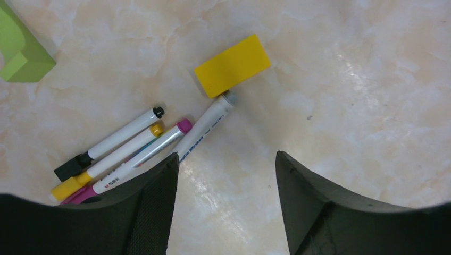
Follow the gripper's pointing line: does it get within 1.7cm of the yellow block at pixel [232, 65]? Return a boolean. -> False
Advance the TCP 2cm along its approach direction: would it remain short of the yellow block at pixel [232, 65]? Return a boolean. -> True
does the gripper need to shift right to line up with the green block at pixel [18, 53]
Return a boolean. -> False
